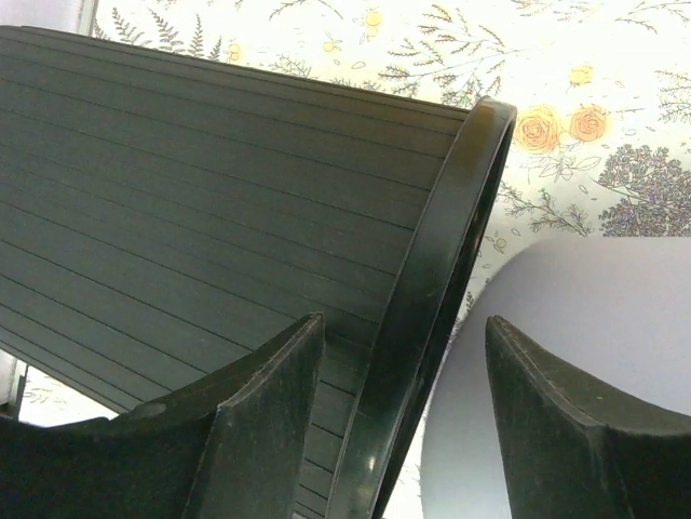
how much left or right till im lined up with the black ribbed bin located at <168, 195>
Report lengths in centimeters.
Answer:
9.8 to the left
how far in front of the tool tip is the black ribbed bin located at <168, 195>, along the approach
Report lengths in centimeters. Just the number.
Answer:
6.2
